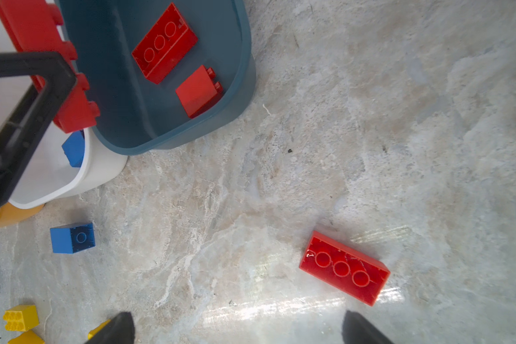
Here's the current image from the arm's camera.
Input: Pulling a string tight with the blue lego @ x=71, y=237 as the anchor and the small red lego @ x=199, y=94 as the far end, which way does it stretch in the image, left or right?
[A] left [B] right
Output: [B] right
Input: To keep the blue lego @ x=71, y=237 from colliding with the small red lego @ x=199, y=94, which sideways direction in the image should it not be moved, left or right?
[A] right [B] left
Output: [A] right
